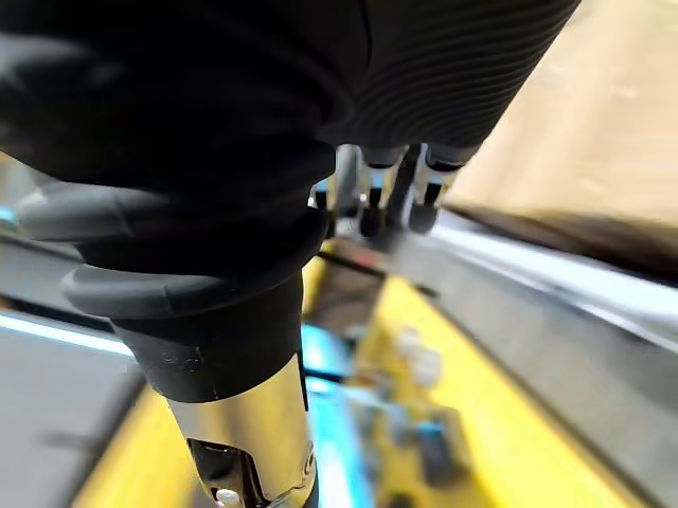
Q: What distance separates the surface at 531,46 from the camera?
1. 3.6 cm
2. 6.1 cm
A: 2
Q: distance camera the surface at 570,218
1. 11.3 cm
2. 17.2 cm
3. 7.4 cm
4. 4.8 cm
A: 2
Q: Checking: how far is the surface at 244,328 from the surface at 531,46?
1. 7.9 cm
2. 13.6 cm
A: 1
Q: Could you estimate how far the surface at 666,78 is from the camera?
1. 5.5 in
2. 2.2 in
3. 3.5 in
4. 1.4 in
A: 1
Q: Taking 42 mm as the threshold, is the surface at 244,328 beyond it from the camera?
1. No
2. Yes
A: 2
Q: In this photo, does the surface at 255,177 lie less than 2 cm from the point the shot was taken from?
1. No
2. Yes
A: 1
